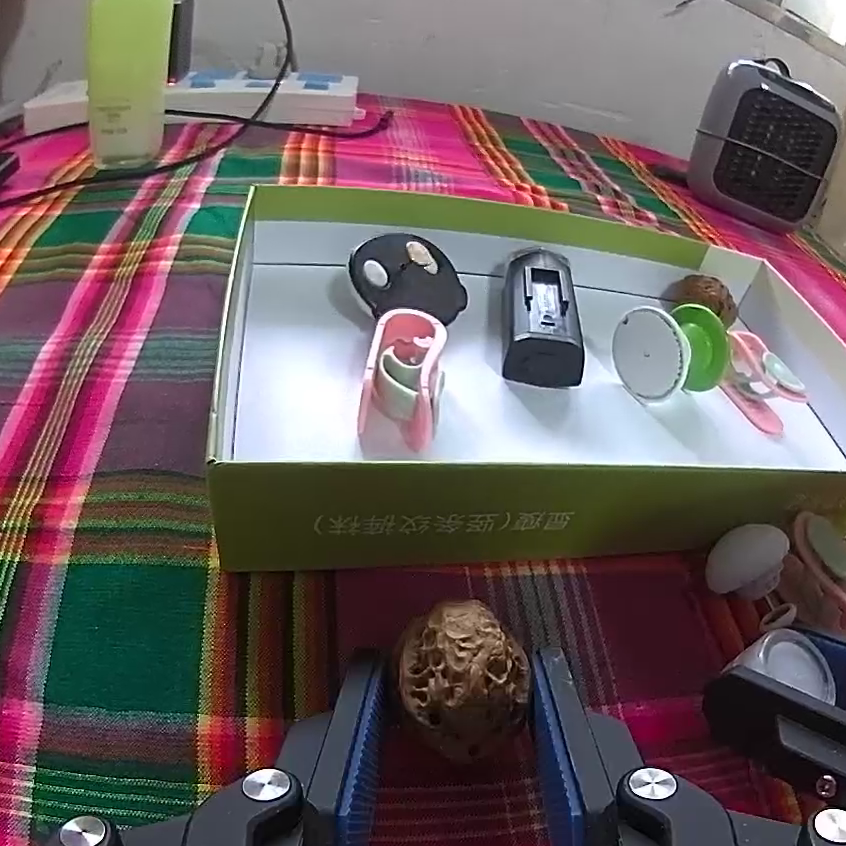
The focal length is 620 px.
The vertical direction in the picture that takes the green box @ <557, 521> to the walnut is down.
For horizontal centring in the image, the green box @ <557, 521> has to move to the left.
